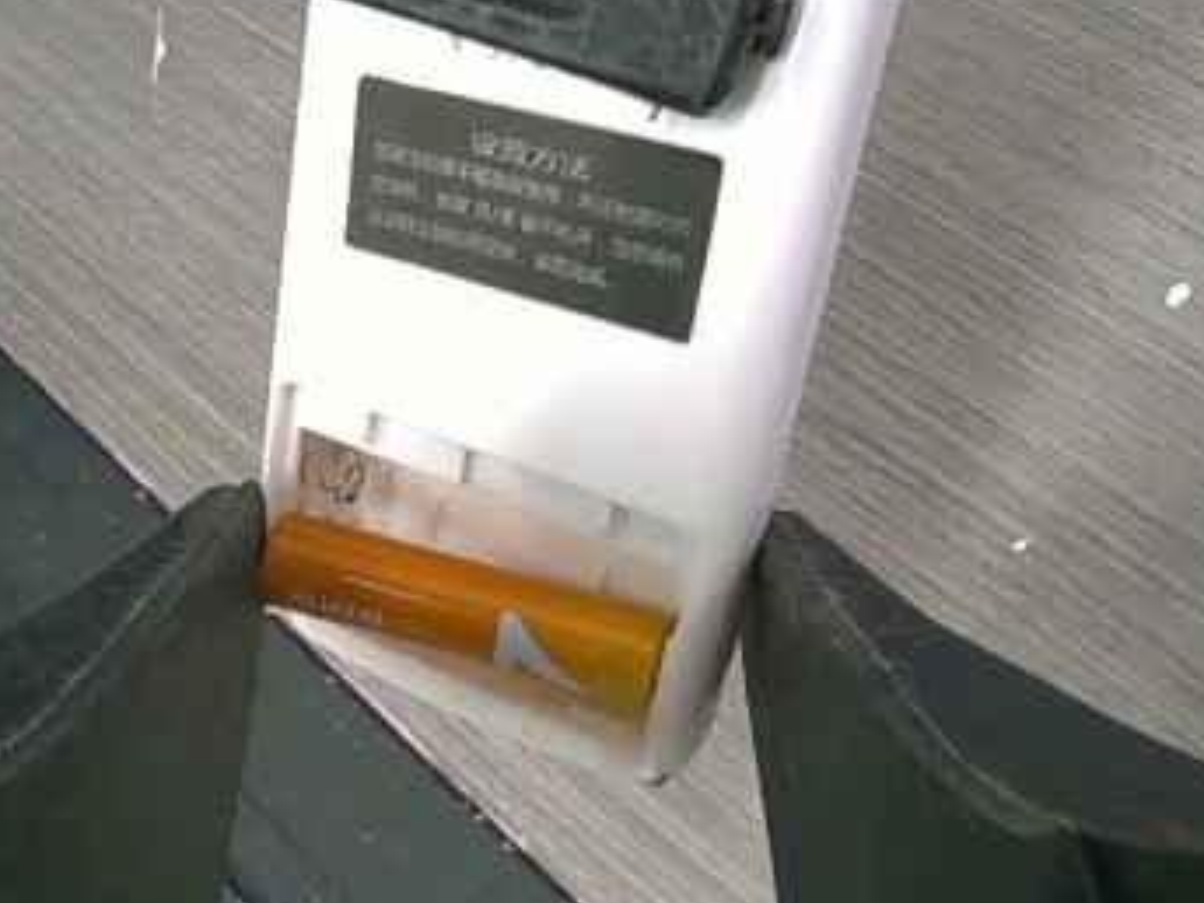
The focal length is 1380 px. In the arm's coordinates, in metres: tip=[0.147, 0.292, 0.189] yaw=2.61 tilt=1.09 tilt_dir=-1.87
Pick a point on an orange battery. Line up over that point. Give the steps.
Orange battery: at (330, 572)
Going straight down, the gripper lands at: (501, 534)
Error right in the image ≈ -0.011 m
Error up in the image ≈ -0.005 m
Image right, in the arm's axes = (cos(yaw), sin(yaw)) = (cos(2.61), sin(2.61)) = (-0.862, 0.507)
Image up, in the arm's axes = (-sin(yaw), cos(yaw)) = (-0.507, -0.862)
Move = error right * image right + error up * image up = -0.011 * (-0.862, 0.507) + (-0.005) * (-0.507, -0.862) = (0.012, -0.001) m
Target = tip + move = (0.147, 0.292) + (0.012, -0.001) = (0.159, 0.291) m
Length of the move = sqrt(0.012^2 + (-0.001)^2) = 0.012 m
Lined up already (within 0.02 m)? 0.012 < 0.02, so yes
